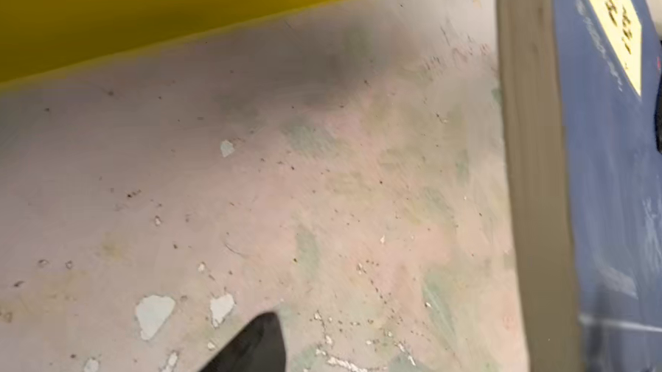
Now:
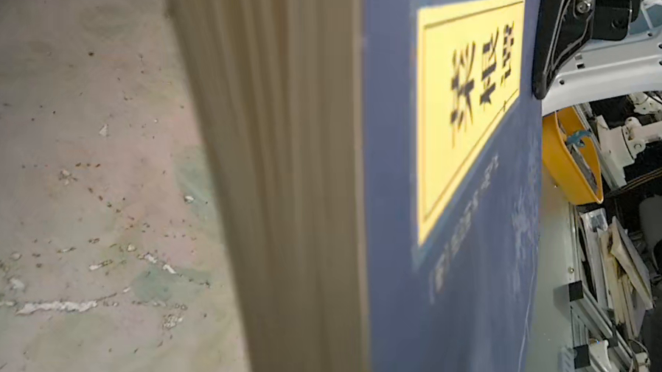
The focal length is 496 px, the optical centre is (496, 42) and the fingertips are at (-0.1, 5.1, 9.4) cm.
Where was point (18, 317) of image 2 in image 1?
[326, 365]
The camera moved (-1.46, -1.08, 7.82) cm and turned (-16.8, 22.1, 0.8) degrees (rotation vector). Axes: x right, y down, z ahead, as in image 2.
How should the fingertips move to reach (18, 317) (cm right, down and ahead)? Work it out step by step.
Match in image 1: (326, 365)
Lens distortion: small
Corrected for the turn = (326, 365) rotated by (16.8, -22.1, -0.8) degrees = (119, 235)
Parallax in x = 119 - 18 = 101 px
Pixels from centre = 119 - 496 = -377 px
Depth = (focal length * move right - pixels from centre * move ahead) / parallax = (496 * (-1.46) - (-377) * 7.82) / 101 = (-724.16 - (-2948.14)) / 101 = 2223.98 / 101 = 22.0 cm
Right of the camera ~ -21.3 cm
Down from the camera ~ 11.3 cm
Offset = (right, down, depth) - fingertips = (-21.3, 11.3, 22.0) - (-0.1, 5.1, 9.4) = (-21.2, 6.2, 12.6) cm
Is that point where the fingertips would close? no
